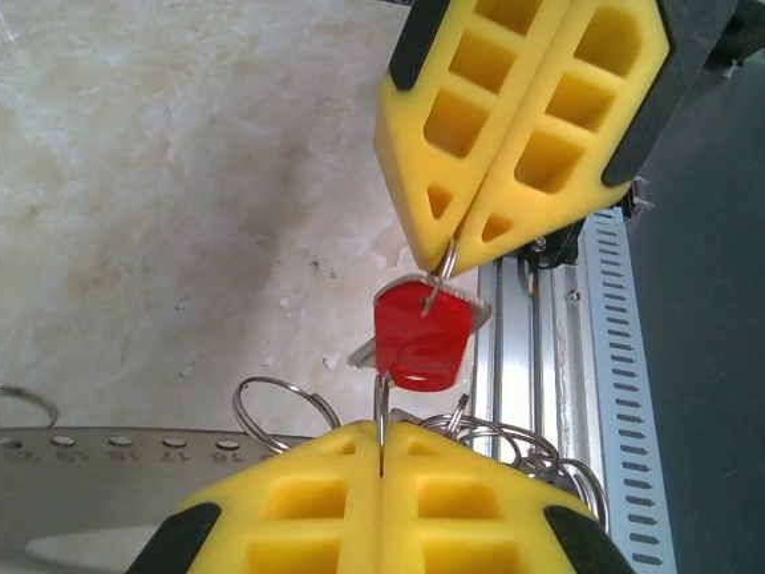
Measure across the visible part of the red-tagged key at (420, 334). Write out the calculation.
Real size: about 2.0 cm
Opposite edges: (373, 312), (463, 355)
Size in the image = sqrt((463 - 373)^2 + (355 - 312)^2) = 100 px
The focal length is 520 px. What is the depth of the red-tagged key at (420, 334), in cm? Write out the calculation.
Depth = focal length * real size / size in the image = 520 * 2.0 / 100 = 10.4 cm
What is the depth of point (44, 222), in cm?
40.6
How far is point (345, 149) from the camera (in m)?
0.48
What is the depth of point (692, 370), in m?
0.39
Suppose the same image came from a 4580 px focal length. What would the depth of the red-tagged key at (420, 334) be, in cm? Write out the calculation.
Depth = focal length * real size / size in the image = 4580 * 2.0 / 100 = 91.6 cm
